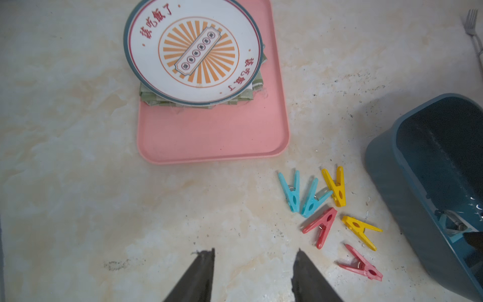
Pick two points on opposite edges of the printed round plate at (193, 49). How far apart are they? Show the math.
Physical size ≈ 19.2 cm
Edges: (125, 52), (262, 52)
Size in pixels = 262 - 125 = 137 px
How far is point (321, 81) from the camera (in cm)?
29.4
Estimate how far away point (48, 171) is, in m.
0.22
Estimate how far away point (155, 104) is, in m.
0.25
